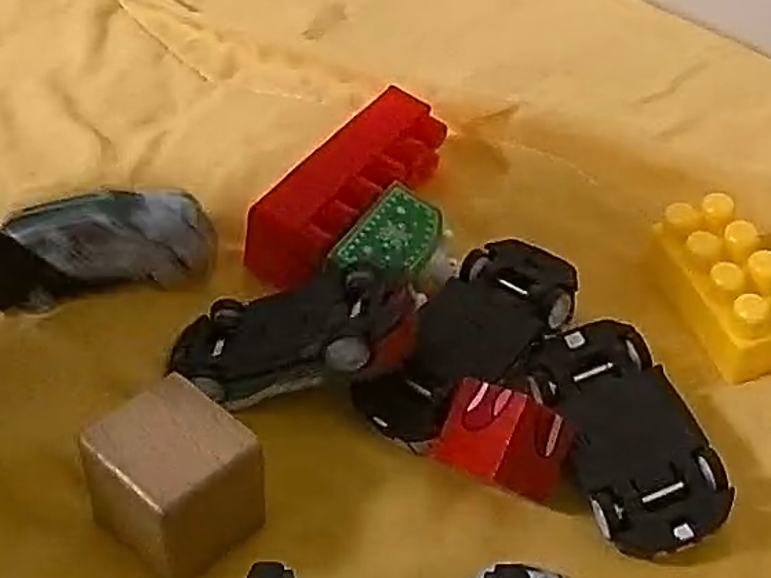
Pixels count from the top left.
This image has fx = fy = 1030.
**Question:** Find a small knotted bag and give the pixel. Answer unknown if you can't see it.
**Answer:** unknown

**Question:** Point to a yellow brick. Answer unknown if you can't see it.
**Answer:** (741, 283)

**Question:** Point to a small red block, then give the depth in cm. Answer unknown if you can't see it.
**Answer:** (499, 437), 20.9 centimetres

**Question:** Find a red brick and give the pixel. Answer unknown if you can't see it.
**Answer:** (348, 180)

